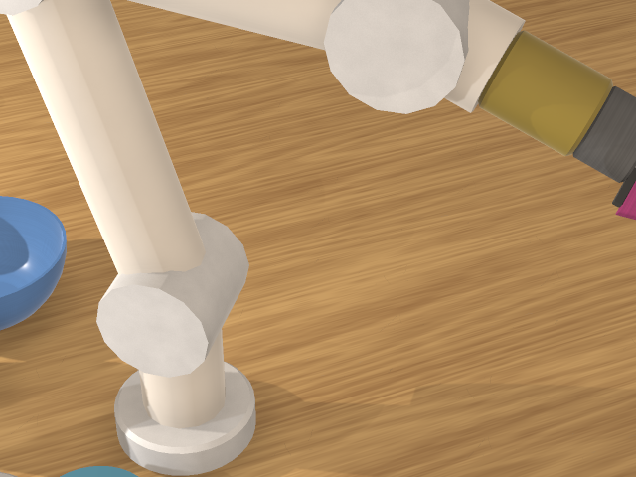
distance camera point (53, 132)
1.52 m.
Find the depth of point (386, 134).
1.51 m.
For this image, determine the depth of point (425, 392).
1.15 m.
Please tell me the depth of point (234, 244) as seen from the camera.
1.03 m.
